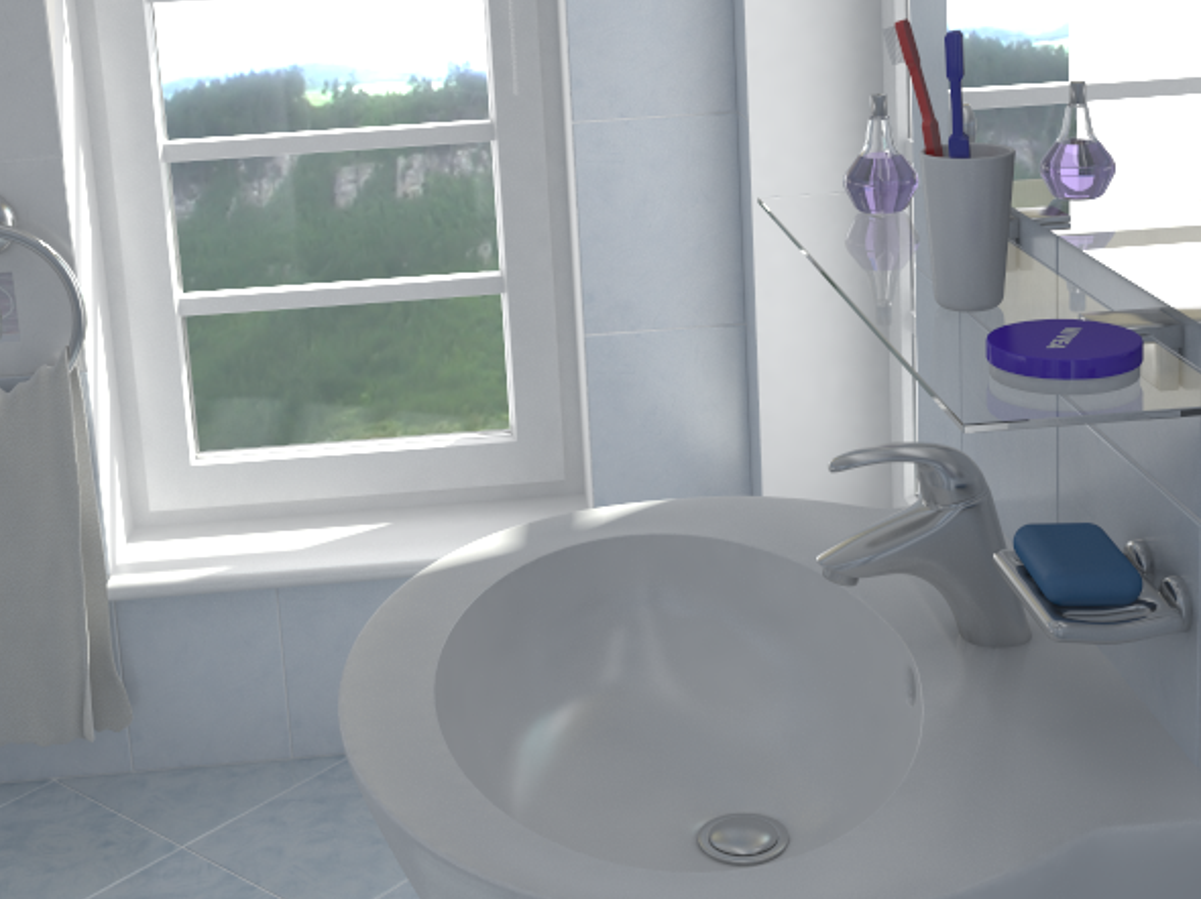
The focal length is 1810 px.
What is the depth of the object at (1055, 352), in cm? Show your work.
Endpoints: (986, 356), (1142, 356)
Physical span ≈ 8.6 cm
Apparent span = 1142 − 986 = 156 px
Depth = focal length × physical span / apparent span = 1810 × 8.6 / 156 = 99.8 cm
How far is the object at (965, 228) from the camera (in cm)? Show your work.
Endpoints: (971, 143), (969, 313)
Physical span ≈ 10.6 cm
Apparent span = √((971 − 969)² + (313 − 143)²) = 170 px
Depth = focal length × physical span / apparent span = 1810 × 10.6 / 170 = 112.9 cm
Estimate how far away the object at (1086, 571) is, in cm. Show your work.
Endpoints: (1022, 567), (1137, 567)
Physical span ≈ 7.1 cm
Apparent span = 1137 − 1022 = 115 px
Depth = focal length × physical span / apparent span = 1810 × 7.1 / 115 = 111.7 cm
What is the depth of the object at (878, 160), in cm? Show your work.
Endpoints: (885, 98), (851, 200)
Physical span ≈ 8.6 cm
Apparent span = √((885 − 851)² + (200 − 98)²) = 108 px
Depth = focal length × physical span / apparent span = 1810 × 8.6 / 108 = 144.1 cm
